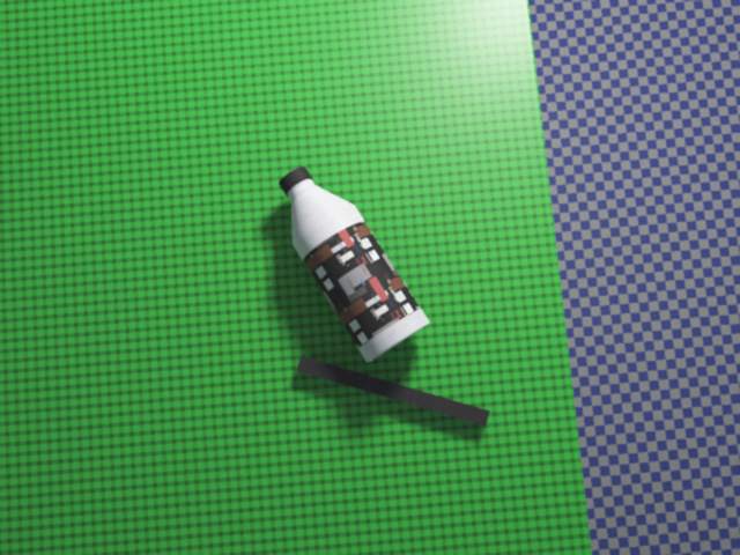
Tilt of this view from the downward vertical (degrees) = 7
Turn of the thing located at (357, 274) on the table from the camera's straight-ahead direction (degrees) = 29
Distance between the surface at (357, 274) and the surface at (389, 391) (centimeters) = 12
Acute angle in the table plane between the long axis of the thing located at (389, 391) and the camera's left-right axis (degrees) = 16
